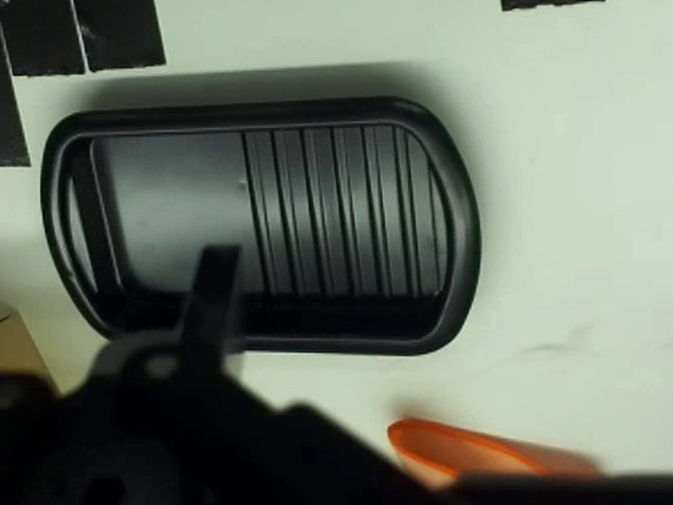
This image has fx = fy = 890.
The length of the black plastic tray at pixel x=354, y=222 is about 25.5 cm.
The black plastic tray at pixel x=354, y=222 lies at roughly 51.2 cm from the camera.
